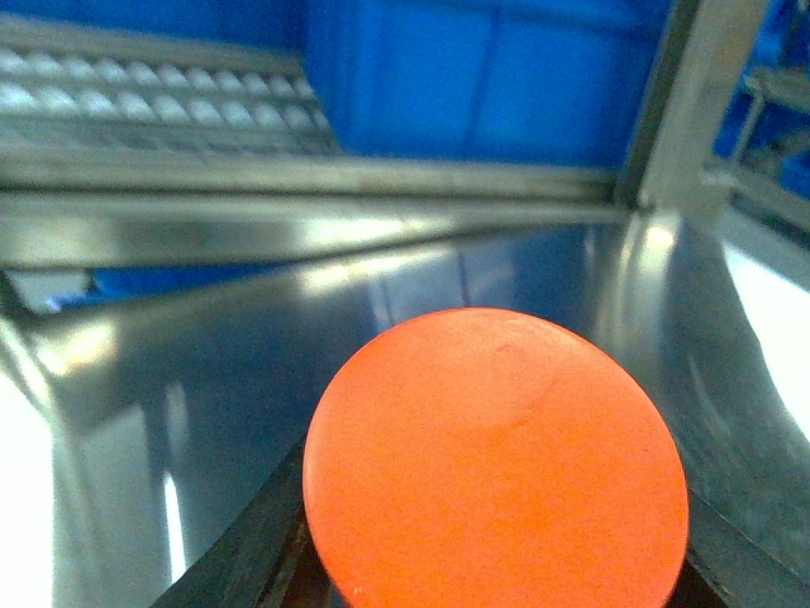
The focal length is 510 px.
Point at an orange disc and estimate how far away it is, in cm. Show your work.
Position in the image: (490, 465)
Edges: (304, 458), (679, 458)
Span in the image = 679 − 304 = 375 px
Physical span ≈ 5.0 cm
Depth = focal length × physical span ÷ span in the image = 510 × 5.0 ÷ 375 = 6.8 cm
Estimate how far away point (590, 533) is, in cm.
6.0
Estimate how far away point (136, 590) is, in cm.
24.0
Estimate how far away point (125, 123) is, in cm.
52.2
